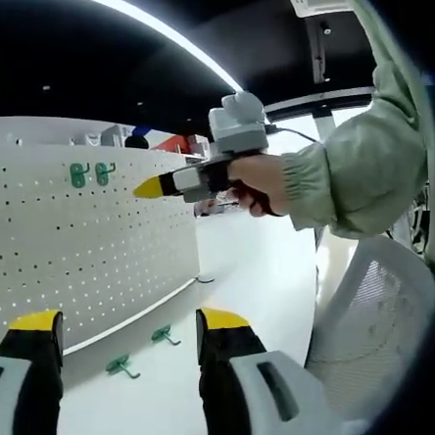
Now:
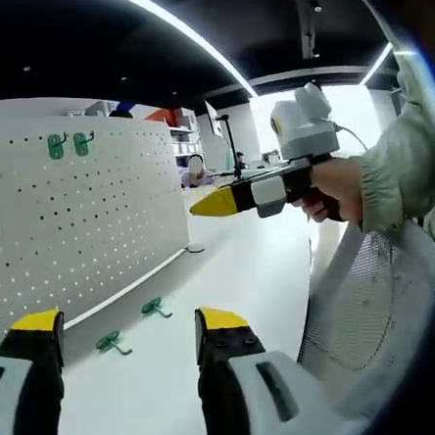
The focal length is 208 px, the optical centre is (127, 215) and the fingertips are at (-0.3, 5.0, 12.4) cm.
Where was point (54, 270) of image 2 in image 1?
[69, 295]
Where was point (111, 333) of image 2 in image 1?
[120, 357]
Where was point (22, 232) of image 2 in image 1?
[40, 256]
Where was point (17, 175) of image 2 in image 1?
[39, 201]
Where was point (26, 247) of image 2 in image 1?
[44, 270]
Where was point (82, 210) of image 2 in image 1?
[99, 237]
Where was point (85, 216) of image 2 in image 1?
[101, 243]
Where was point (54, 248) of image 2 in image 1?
[70, 273]
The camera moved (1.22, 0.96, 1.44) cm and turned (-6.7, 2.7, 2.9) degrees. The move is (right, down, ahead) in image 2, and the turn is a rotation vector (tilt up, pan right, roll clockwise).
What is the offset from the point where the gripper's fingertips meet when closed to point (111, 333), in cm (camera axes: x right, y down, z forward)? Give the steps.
Same point in image 1: (120, 357)
Lens distortion: too large to triangulate
Depth by eye: about 28.1 cm
Right of the camera: about -2.6 cm
Down from the camera: about 18.2 cm
From the fingertips = (right, down, depth) - fingertips = (-2.6, 18.2, 28.1) - (-0.3, 5.0, 12.4) = (-2.3, 13.2, 15.7) cm
Would the fingertips close on that exact spot? no
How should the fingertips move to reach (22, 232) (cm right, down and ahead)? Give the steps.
Same point in image 1: (40, 256)
Lens distortion: too large to triangulate
Depth by eye: about 28.7 cm
Right of the camera: about -16.1 cm
Down from the camera: about 2.7 cm
From the fingertips = (right, down, depth) - fingertips = (-16.1, 2.7, 28.7) - (-0.3, 5.0, 12.4) = (-15.8, -2.3, 16.3) cm
Would the fingertips close on that exact spot? no
